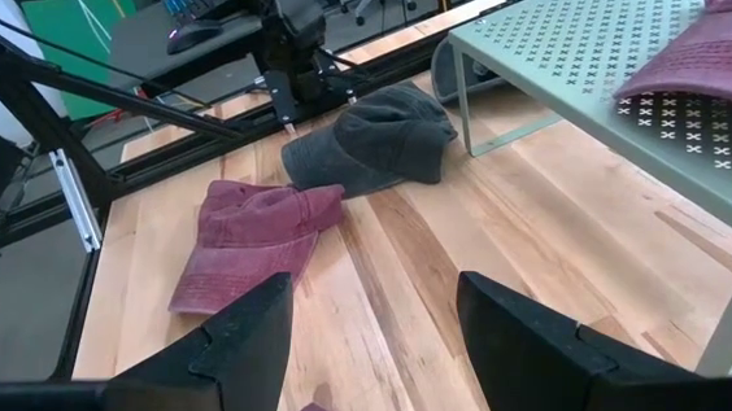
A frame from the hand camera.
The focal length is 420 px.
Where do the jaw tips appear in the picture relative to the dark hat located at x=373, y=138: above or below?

below

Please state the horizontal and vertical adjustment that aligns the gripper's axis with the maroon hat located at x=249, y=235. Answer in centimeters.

left by 11 centimeters, then down by 12 centimeters

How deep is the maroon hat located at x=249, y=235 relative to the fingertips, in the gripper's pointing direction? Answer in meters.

0.31 meters

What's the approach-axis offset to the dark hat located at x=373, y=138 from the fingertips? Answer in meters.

0.40 meters

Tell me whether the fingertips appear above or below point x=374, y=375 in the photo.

above

